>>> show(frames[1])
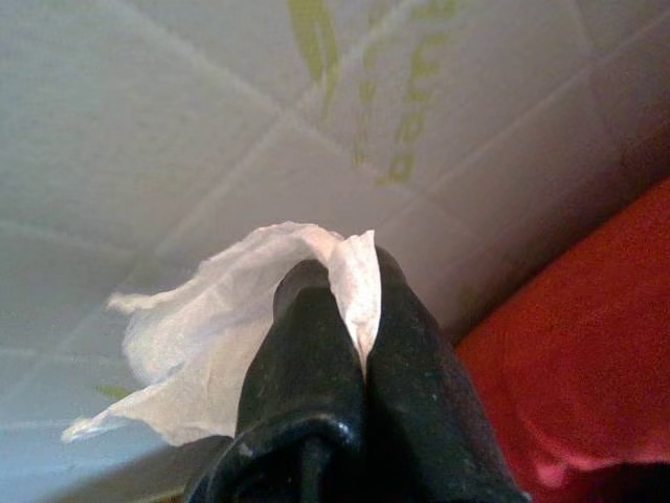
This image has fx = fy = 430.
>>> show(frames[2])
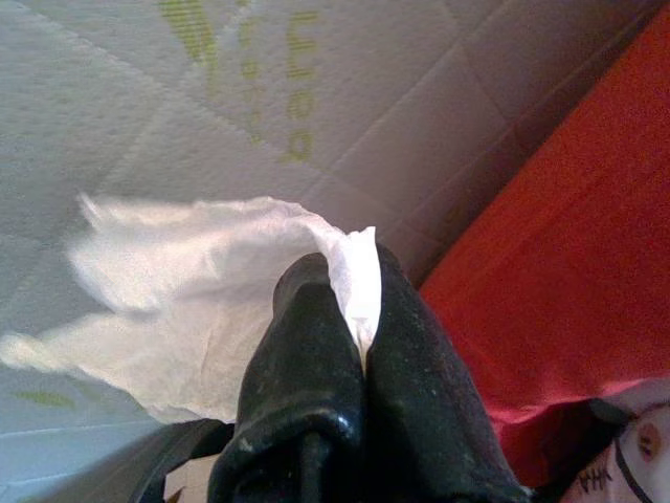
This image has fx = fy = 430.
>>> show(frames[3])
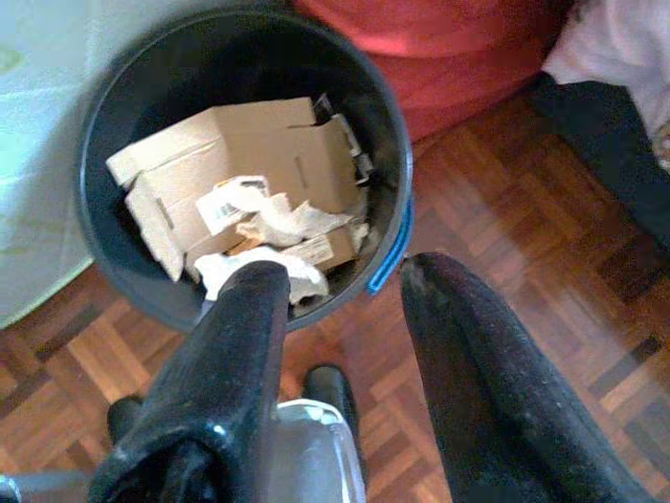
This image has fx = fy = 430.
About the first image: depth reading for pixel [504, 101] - 0.205 metres
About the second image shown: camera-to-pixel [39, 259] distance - 0.213 metres
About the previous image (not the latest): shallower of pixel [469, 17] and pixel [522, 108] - Pixel [469, 17]
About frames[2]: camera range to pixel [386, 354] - 0.057 metres
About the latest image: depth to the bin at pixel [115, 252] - 0.376 metres
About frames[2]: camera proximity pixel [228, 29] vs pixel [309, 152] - Pixel [228, 29]
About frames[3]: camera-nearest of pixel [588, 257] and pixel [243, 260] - Pixel [243, 260]
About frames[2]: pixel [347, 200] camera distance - 0.295 metres
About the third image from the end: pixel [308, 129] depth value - 0.180 metres
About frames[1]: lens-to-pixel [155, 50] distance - 0.135 metres
